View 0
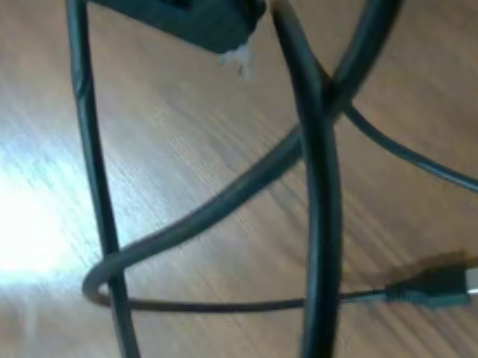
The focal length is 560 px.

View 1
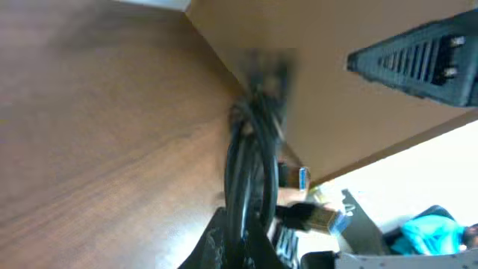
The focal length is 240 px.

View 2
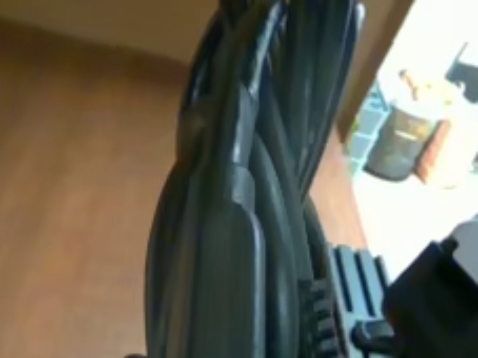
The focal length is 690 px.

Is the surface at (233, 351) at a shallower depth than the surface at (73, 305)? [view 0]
yes

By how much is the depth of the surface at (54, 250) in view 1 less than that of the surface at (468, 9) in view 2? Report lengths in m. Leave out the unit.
2.251

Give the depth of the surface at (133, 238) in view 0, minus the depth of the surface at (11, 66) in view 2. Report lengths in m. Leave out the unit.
-0.392

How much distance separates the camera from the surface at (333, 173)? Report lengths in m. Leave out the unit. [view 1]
0.907

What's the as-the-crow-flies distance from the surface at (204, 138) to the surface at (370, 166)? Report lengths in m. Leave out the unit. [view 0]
0.122

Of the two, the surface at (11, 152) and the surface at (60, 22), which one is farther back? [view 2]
surface at (60, 22)

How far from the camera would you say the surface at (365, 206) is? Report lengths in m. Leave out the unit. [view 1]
2.543

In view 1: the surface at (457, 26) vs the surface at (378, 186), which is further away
surface at (378, 186)

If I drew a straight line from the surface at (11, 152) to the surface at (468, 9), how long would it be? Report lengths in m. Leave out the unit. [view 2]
2.236

